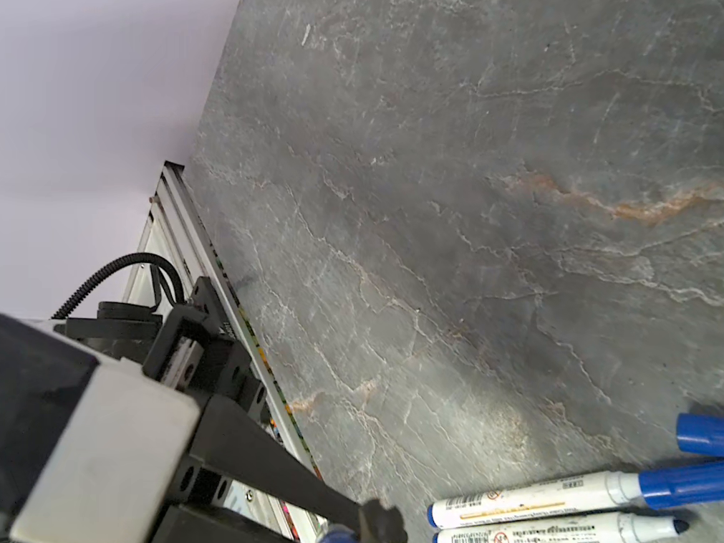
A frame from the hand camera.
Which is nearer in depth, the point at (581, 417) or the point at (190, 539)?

the point at (190, 539)

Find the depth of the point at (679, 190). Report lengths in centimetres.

Around 21.2 cm.

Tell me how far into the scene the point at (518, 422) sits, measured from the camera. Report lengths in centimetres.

I'd say 24.8 cm.

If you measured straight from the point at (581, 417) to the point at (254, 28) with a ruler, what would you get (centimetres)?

Approximately 47.1 cm.

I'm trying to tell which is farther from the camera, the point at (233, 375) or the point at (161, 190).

The more distant is the point at (161, 190).

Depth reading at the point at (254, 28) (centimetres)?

51.8 cm from the camera.

